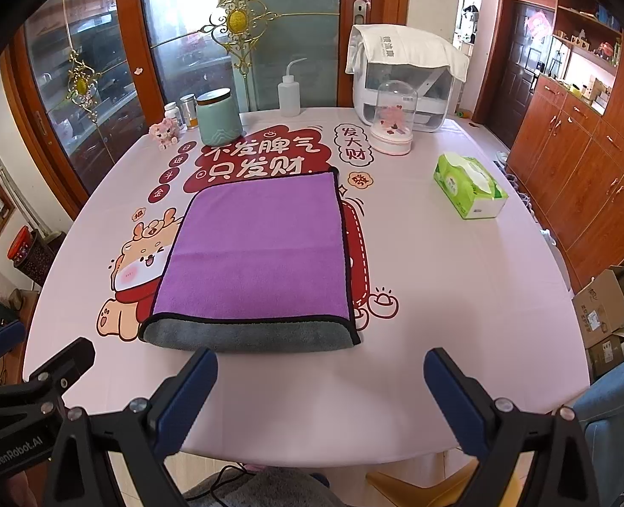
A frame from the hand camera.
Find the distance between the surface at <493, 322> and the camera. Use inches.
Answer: 12.0
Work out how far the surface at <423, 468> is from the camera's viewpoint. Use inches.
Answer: 27.1
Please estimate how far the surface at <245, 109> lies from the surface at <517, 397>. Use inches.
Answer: 40.4
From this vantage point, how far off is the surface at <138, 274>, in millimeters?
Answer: 377
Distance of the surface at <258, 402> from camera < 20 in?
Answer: yes
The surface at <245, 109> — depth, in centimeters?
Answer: 78.3
